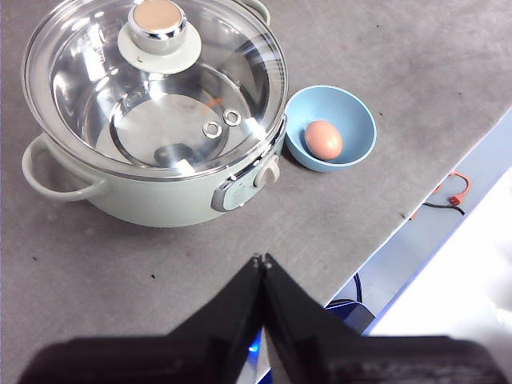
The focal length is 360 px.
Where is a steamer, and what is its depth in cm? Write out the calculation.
Pixel: (160, 200)
Edges: (32, 114), (285, 114)
Apparent span = 285 − 32 = 253 px
Real span ≈ 22.4 cm
Distance = focal length × real span ÷ apparent span = 360 × 22.4 ÷ 253 = 31.9 cm
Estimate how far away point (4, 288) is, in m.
0.375
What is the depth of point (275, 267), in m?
0.119
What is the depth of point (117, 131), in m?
0.427
